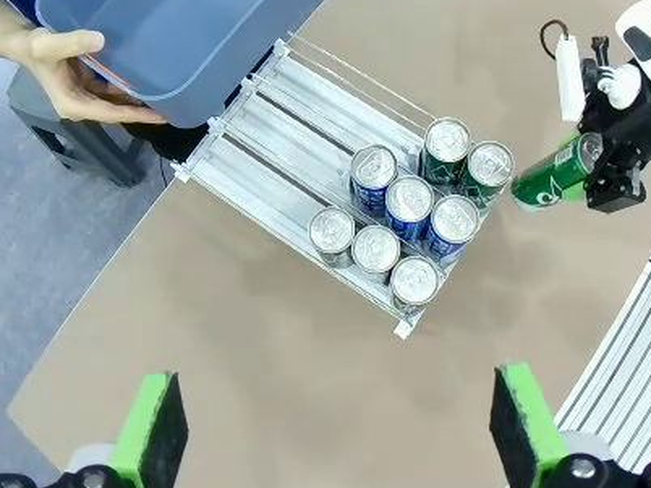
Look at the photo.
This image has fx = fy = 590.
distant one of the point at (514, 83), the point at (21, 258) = point at (21, 258)
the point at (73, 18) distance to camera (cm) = 51
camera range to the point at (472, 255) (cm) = 73
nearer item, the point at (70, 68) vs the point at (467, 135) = point at (70, 68)
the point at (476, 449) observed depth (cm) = 69
